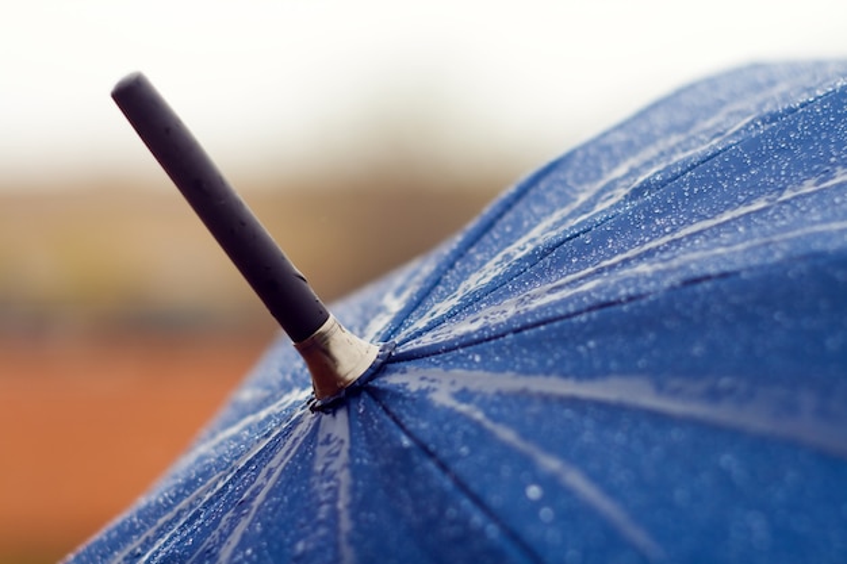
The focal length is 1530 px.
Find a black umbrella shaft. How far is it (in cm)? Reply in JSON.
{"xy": [221, 210], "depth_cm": 32.9}
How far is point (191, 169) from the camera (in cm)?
32.7
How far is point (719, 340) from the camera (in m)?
0.305
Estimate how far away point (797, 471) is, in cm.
28.3
